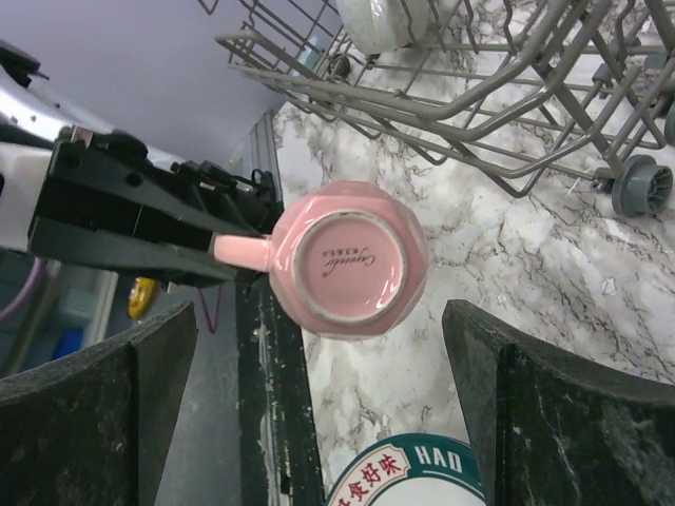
Is the pink mug seen at (x=345, y=253)'s pixel column index in the image higher than the handle seen at (x=239, y=252)'s?
[A] no [B] yes
Answer: [B] yes
To increase the gap between the pink mug seen at (x=345, y=253) and the handle seen at (x=239, y=252) by moving only the pink mug seen at (x=345, y=253), do I sweep it left or right in the image?
[A] left [B] right
Answer: [B] right
